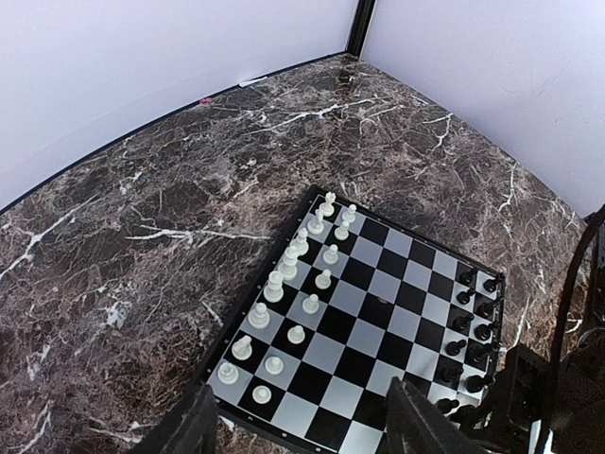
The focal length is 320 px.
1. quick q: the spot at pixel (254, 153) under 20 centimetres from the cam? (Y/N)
N
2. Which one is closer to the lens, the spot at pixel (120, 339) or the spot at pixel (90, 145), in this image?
The spot at pixel (120, 339)
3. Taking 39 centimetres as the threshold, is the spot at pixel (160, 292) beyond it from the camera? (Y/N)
N
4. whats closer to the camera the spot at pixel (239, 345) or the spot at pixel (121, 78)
The spot at pixel (239, 345)
